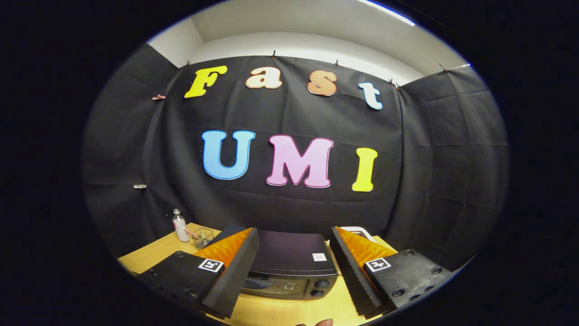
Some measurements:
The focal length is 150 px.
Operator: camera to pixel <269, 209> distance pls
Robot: In this image, the depth of pixel <269, 209> is roughly 78.9 cm.
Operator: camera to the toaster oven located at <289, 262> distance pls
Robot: In this image, the depth of the toaster oven located at <289, 262> is roughly 28.1 cm.
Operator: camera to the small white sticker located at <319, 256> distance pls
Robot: In this image, the depth of the small white sticker located at <319, 256> is roughly 30.9 cm.
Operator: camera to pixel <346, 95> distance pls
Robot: In this image, the depth of pixel <346, 95> is roughly 84.6 cm.
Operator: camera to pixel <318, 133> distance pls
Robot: In this image, the depth of pixel <318, 133> is roughly 82.0 cm.
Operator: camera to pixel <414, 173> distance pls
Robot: In this image, the depth of pixel <414, 173> is roughly 80.2 cm.
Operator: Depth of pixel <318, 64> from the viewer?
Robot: The distance between the lens and pixel <318, 64> is 82.3 cm.
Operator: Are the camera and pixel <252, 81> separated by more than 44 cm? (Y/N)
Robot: Y
